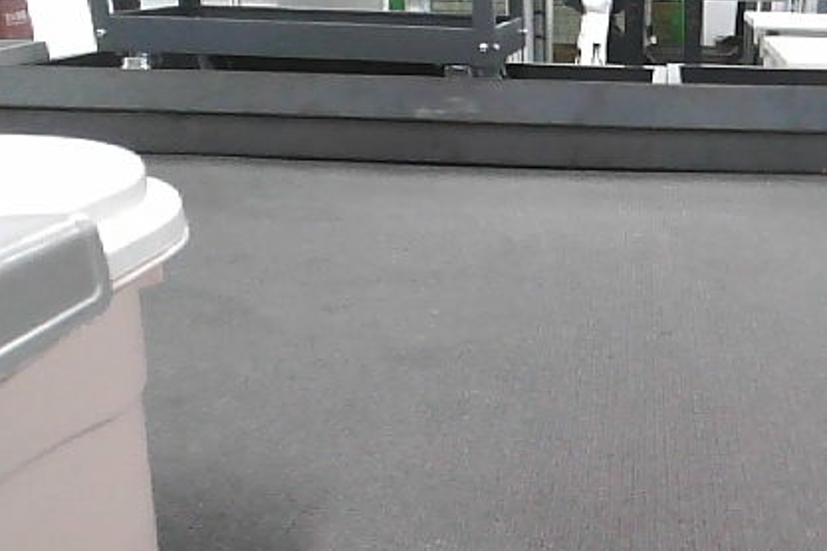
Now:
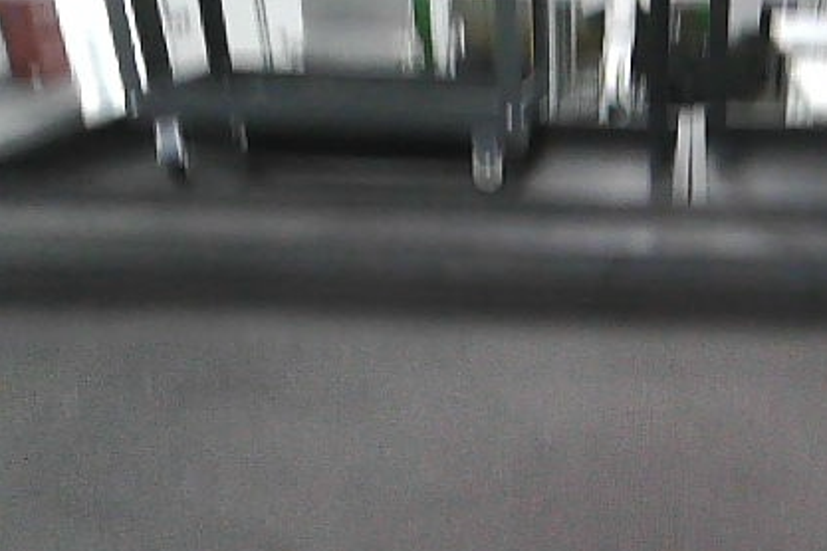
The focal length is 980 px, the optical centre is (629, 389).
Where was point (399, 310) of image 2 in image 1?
[366, 163]
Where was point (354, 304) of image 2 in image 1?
[319, 156]
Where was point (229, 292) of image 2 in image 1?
[189, 142]
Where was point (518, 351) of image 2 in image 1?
[489, 188]
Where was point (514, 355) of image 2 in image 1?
[485, 191]
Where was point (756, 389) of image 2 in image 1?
[735, 212]
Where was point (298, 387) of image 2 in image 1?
[258, 206]
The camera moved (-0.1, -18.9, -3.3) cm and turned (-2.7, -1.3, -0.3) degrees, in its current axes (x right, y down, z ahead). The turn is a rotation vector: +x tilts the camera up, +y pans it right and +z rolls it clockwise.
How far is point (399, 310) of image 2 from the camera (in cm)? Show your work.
In image 1: (366, 163)
Lens distortion: small
Corrected for the turn = (366, 163) rotated by (2.7, 1.3, 0.3) degrees = (388, 114)
Disparity in y = 114 - 310 = -196 px
Pixels from centre = 114 - 389 = -275 px
Depth = (focal length * move down - pixels from centre * move ahead) / disparity = (980 * (-18.9) - (-275) * (-3.3)) / (-196) = (-18522 - 907.5) / (-196) = -19429.5 / (-196) = 99.1 cm
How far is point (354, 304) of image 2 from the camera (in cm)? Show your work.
In image 1: (319, 156)
Lens distortion: small
Corrected for the turn = (319, 156) rotated by (2.7, 1.3, 0.3) degrees = (341, 107)
Disparity in y = 107 - 304 = -197 px
Pixels from centre = 107 - 389 = -282 px
Depth = (focal length * move down - pixels from centre * move ahead) / disparity = (980 * (-18.9) - (-282) * (-3.3)) / (-197) = (-18522 - 930.6) / (-197) = -19452.6 / (-197) = 98.7 cm
